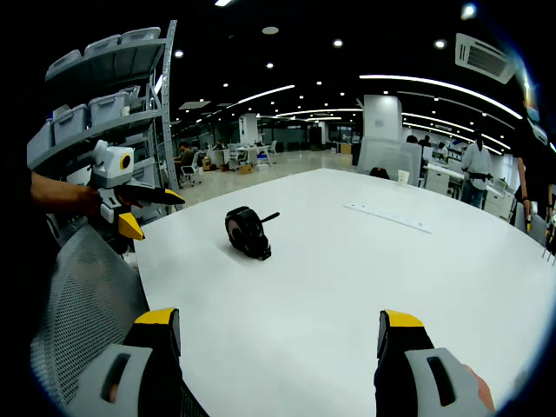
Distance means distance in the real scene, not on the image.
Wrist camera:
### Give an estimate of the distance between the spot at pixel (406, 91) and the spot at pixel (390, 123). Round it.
~115 cm

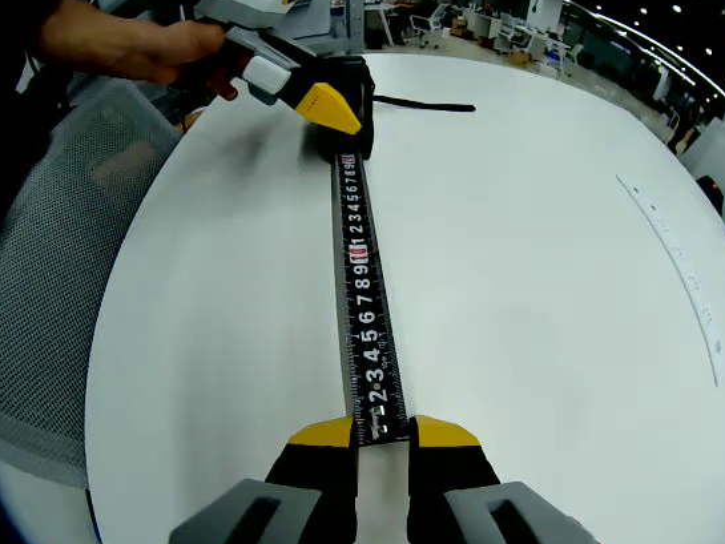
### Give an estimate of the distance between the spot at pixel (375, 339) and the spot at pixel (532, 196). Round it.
~19 cm

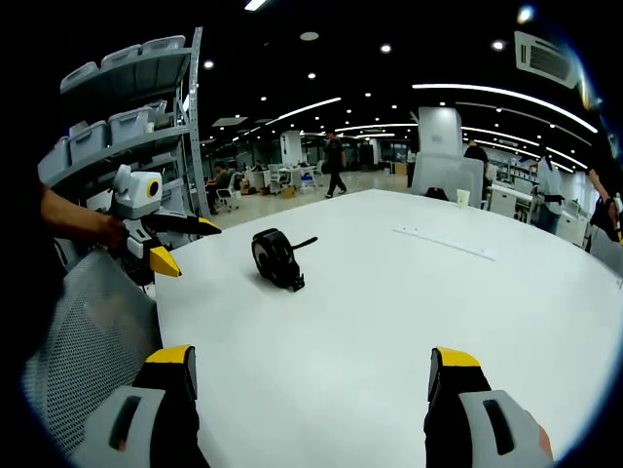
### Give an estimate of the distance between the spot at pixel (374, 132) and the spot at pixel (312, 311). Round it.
~617 cm

